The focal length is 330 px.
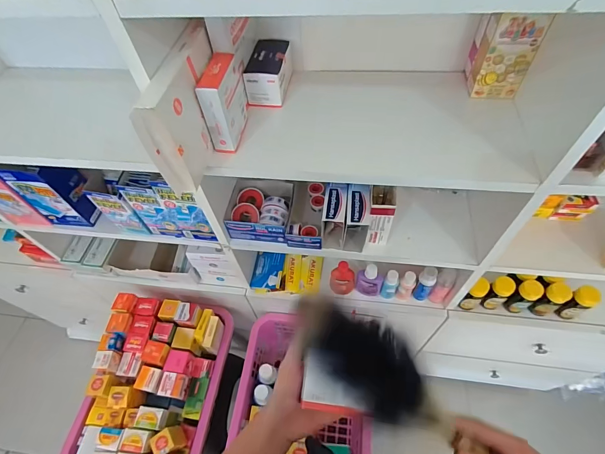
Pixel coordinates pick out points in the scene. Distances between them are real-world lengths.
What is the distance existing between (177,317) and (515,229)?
0.724m

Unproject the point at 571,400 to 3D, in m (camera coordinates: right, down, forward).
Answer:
(0.955, 0.615, 1.174)

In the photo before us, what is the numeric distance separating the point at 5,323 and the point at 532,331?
202.7cm

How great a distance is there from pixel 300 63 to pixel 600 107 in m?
0.434

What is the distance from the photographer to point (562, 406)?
1.184 metres

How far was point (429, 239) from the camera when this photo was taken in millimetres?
643

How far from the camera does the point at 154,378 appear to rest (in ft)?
2.460

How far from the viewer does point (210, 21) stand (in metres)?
0.426

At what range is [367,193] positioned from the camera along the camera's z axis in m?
0.589

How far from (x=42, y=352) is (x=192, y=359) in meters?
1.148

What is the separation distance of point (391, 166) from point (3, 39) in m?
0.806

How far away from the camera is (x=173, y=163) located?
41.4 centimetres

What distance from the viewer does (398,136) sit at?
1.917 feet

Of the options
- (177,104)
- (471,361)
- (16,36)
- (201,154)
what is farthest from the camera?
(471,361)

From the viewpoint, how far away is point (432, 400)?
338 millimetres

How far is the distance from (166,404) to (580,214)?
3.227 ft

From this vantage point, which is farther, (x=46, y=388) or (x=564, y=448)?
(x=46, y=388)

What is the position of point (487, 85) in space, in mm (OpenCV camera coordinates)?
(283, -217, 505)

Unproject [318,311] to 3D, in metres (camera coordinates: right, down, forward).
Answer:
(0.017, 0.092, 0.359)

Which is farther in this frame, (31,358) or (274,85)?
(31,358)

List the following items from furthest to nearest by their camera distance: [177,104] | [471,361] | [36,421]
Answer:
1. [36,421]
2. [471,361]
3. [177,104]

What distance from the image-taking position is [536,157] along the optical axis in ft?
1.416

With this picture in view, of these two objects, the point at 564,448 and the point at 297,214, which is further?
the point at 564,448
